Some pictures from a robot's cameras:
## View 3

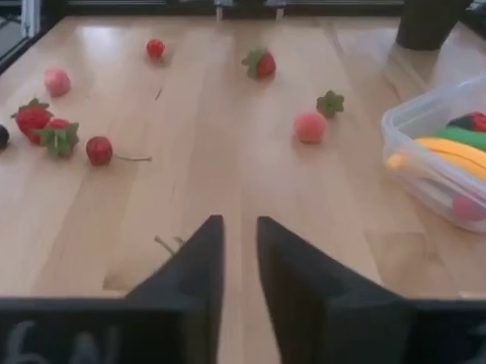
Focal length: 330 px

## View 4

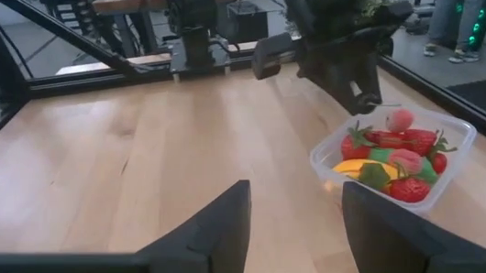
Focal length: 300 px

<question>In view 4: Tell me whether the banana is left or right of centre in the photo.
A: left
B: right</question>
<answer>B: right</answer>
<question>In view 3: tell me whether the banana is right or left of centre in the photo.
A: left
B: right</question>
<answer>B: right</answer>
